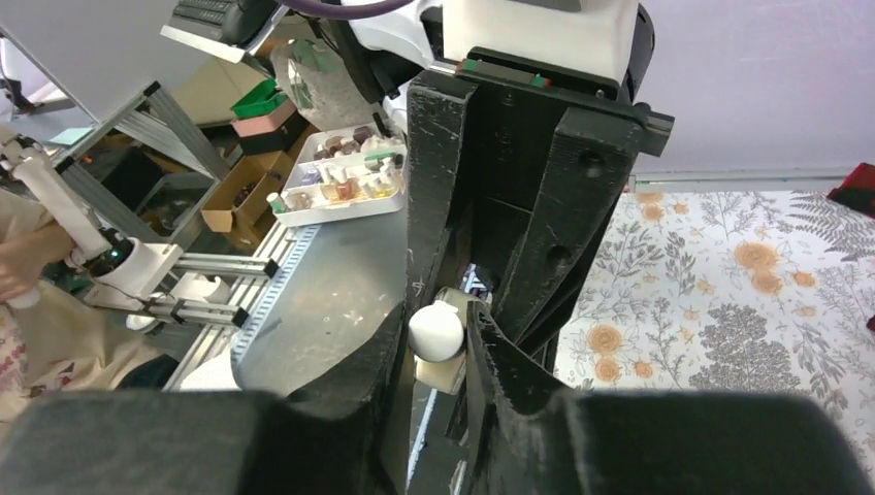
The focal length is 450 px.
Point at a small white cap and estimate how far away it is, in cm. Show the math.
Pixel: (435, 340)
Endpoints: (424, 307), (446, 360)
Size in the image = √((446 - 424)² + (360 - 307)²) = 57 px
Real size ≈ 1.8 cm
Distance = focal length × real size / size in the image = 450 × 1.8 / 57 = 14.2 cm
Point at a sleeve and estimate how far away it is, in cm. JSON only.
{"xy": [26, 217], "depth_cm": 76.8}
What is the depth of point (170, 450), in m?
0.032
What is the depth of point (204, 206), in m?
2.180
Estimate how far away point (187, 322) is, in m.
0.807
